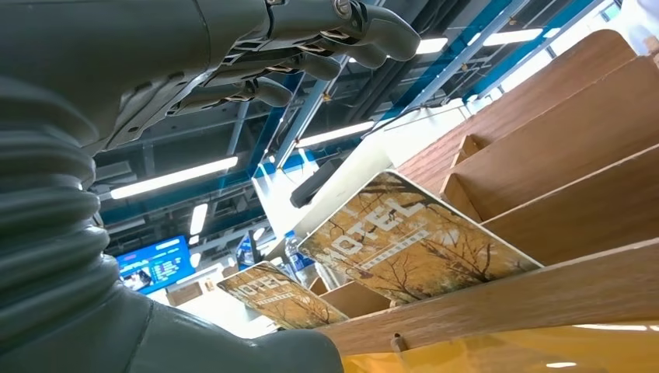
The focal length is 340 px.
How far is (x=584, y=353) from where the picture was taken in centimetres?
8.1

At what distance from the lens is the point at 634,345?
0.073m
